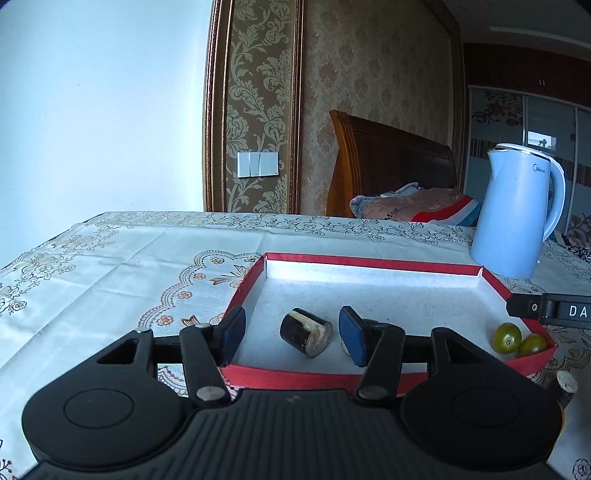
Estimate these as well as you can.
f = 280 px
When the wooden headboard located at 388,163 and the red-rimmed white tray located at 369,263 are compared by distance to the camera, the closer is the red-rimmed white tray.
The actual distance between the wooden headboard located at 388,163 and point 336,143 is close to 14.1 inches.
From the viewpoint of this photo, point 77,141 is 25.1 inches away.
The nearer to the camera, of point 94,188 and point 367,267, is point 367,267.
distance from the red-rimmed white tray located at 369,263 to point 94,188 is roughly 33.7 inches
